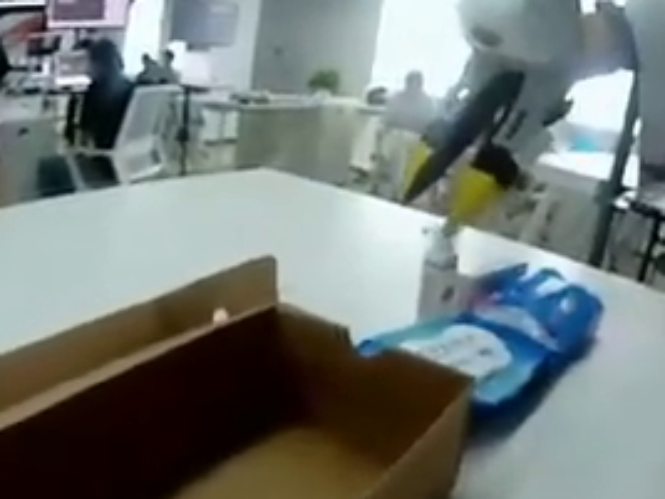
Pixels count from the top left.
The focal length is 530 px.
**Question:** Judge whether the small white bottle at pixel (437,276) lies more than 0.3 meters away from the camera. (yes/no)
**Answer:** Yes.

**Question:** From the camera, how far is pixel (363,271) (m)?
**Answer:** Relative to the camera, pixel (363,271) sits at a depth of 0.68 meters.

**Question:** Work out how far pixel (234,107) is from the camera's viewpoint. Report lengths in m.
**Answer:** Seen from the camera, pixel (234,107) lies at a depth of 3.85 meters.

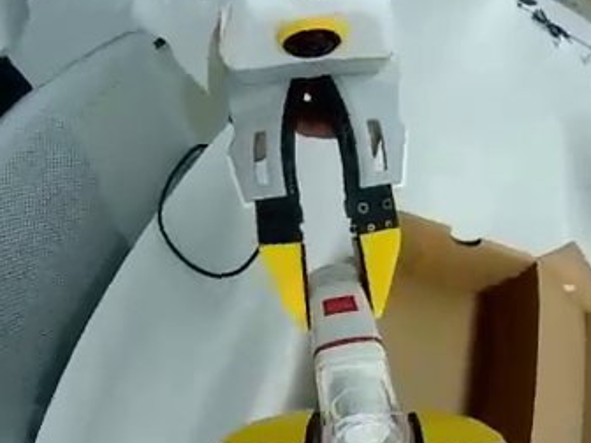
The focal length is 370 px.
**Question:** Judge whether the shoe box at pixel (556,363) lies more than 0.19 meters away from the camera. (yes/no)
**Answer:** Yes.

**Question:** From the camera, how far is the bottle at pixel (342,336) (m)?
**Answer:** Relative to the camera, the bottle at pixel (342,336) sits at a depth of 0.14 meters.

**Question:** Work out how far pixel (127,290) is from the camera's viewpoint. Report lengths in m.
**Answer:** Seen from the camera, pixel (127,290) lies at a depth of 0.33 meters.

